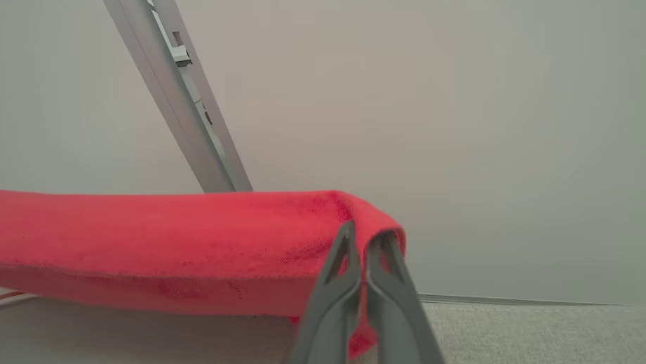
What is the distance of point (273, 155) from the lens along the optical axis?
0.45 m

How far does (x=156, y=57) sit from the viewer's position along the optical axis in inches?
15.94

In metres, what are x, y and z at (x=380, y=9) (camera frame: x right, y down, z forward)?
(0.053, -0.158, 0.310)

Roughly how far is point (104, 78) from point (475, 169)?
0.45 meters

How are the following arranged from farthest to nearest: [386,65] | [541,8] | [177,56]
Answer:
[177,56], [386,65], [541,8]

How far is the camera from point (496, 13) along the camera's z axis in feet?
0.93

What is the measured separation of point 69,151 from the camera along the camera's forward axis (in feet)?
1.70

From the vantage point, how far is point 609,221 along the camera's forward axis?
1.202 feet

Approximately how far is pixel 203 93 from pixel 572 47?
38.6 centimetres

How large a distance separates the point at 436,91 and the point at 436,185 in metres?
0.12

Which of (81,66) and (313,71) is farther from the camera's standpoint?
(81,66)

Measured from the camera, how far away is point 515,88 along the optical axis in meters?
0.32

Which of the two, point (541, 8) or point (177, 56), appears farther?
point (177, 56)

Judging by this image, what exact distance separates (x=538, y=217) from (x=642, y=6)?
23.6cm

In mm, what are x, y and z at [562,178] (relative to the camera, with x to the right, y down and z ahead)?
(261, -3, 353)

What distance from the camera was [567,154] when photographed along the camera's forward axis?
337 mm

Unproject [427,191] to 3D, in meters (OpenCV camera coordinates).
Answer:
(0.128, 0.013, 0.414)

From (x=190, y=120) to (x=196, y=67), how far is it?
0.07 meters

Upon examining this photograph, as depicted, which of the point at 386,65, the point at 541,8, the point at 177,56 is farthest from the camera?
the point at 177,56

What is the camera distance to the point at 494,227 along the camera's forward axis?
41.7 cm

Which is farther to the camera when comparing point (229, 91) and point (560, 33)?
point (229, 91)

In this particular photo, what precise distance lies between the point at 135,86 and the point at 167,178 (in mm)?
132

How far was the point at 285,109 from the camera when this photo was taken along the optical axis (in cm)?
40.1
